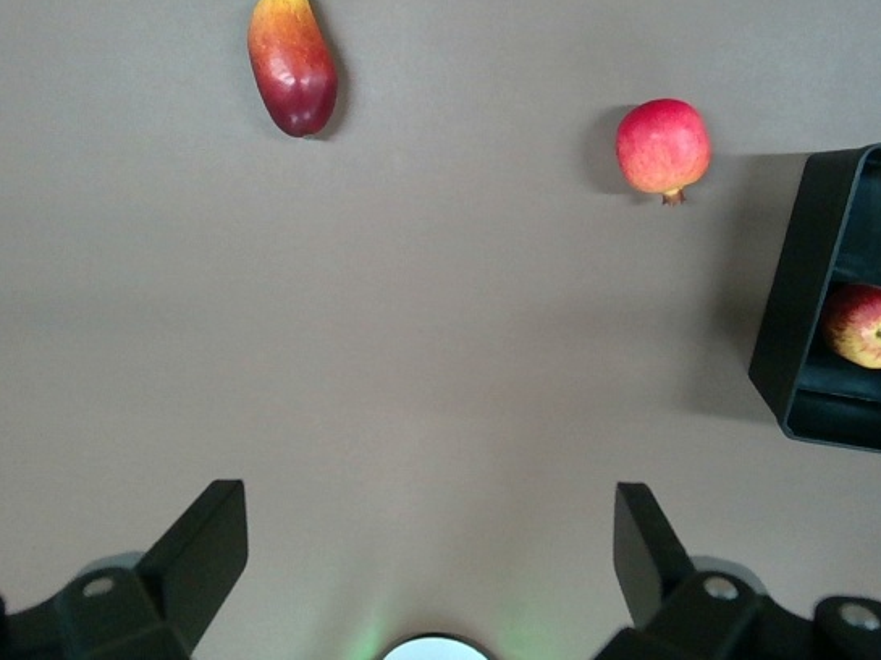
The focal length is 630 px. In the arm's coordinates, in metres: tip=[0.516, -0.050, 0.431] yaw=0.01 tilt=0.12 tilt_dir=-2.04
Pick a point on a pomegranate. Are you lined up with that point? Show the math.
Pomegranate: pixel (663, 146)
Where the gripper would land: (484, 254)
Gap right in the picture ≈ 0.146 m
Gap up in the picture ≈ 0.096 m
Picture right, in the arm's axes = (cos(yaw), sin(yaw)) = (cos(0.01), sin(0.01)) = (1.000, 0.010)
Picture up, in the arm's axes = (-sin(yaw), cos(yaw)) = (-0.010, 1.000)
Move = gap right × picture right + gap up × picture up = 0.146 × (1.000, 0.010) + 0.096 × (-0.010, 1.000) = (0.145, 0.097) m
Goal = tip + move = (0.516, -0.050) + (0.145, 0.097) = (0.661, 0.047) m
Length of the move = √(0.145² + 0.097²) = 0.174 m
Lined up (within 0.02 m)? 0.174 ≥ 0.02, so no
